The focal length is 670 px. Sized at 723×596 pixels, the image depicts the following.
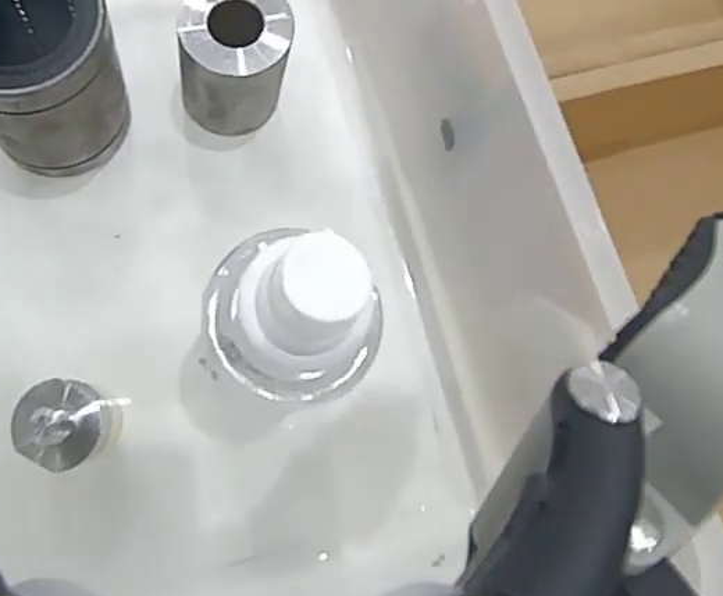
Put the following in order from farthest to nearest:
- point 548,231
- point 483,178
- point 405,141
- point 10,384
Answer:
point 405,141 → point 10,384 → point 483,178 → point 548,231

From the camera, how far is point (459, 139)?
205 mm

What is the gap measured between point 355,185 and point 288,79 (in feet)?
0.165

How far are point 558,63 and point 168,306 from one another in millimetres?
152

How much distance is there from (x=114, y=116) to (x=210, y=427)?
4.42 inches

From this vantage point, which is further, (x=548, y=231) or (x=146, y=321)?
(x=146, y=321)

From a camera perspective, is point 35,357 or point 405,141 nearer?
point 35,357

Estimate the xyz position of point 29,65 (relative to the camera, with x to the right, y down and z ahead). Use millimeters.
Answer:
(-92, -63, 165)

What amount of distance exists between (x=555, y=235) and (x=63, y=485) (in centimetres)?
17.3

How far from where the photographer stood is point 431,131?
22.4 cm

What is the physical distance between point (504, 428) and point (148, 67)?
0.608 ft

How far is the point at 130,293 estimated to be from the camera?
231 millimetres

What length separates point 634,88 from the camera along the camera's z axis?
21.0 centimetres

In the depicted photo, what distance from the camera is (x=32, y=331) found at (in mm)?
222

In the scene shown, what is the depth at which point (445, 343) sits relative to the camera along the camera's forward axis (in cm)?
24.9

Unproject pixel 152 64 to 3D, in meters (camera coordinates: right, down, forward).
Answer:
(-0.084, -0.091, 0.244)

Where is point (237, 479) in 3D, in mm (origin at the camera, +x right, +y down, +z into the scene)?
(-44, 61, 231)

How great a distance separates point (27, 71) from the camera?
0.541 feet

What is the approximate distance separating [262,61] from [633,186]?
16.0 cm

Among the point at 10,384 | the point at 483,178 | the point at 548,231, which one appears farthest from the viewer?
the point at 10,384

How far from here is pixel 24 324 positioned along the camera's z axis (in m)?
0.222

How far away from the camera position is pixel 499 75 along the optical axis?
0.563ft
